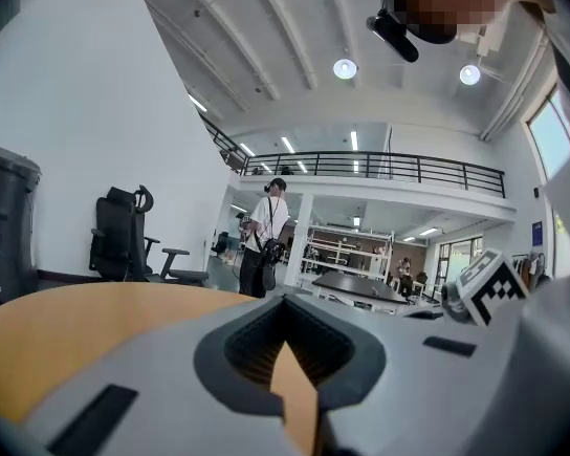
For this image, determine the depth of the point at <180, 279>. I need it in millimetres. Roughly 821mm.
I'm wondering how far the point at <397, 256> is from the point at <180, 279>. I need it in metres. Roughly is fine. roughly 7.30m
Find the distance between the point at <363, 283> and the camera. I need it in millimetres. Maybe 1647mm.
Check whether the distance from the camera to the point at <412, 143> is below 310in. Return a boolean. True
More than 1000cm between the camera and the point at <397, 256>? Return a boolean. False
